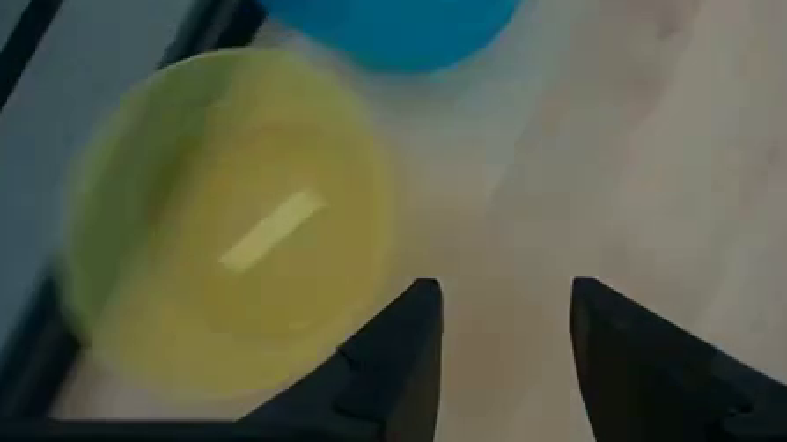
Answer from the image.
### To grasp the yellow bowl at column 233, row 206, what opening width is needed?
Probably around 10.9 cm.

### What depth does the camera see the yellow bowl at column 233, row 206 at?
It's about 22.4 cm away.

